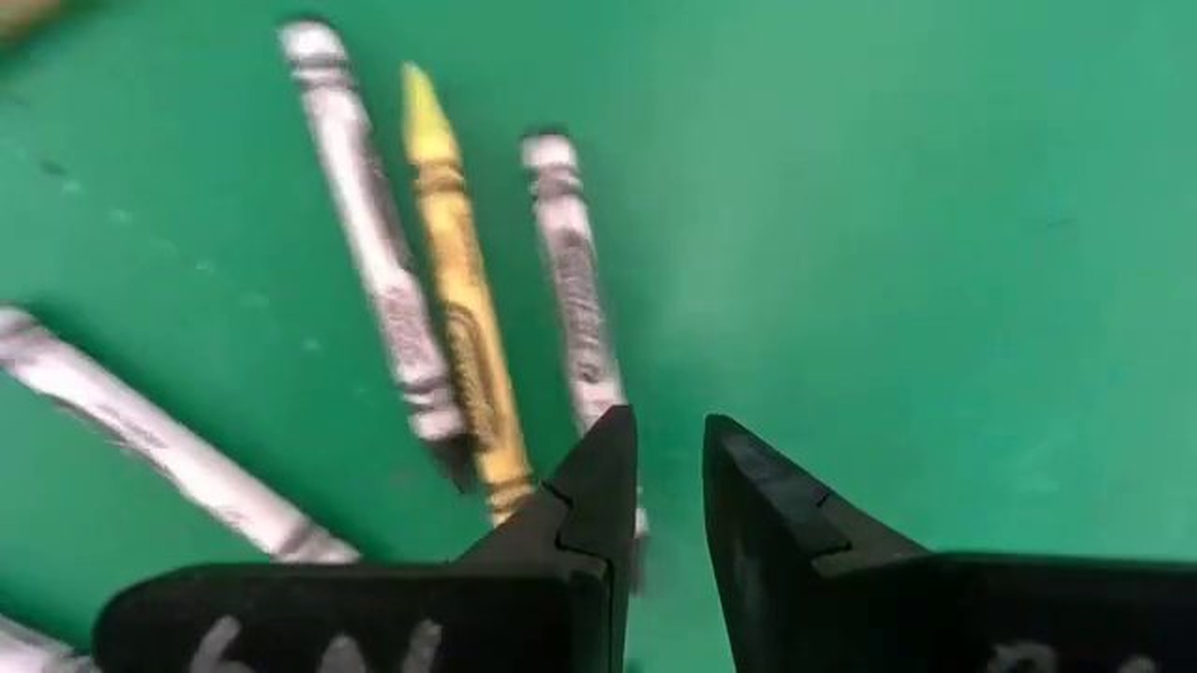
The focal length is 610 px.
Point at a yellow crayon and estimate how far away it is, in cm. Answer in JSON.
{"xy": [459, 309], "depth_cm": 11.7}
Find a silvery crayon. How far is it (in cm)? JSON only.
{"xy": [576, 288], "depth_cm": 12.0}
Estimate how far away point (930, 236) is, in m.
0.14
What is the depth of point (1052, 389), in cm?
14.8
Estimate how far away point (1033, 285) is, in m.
0.15
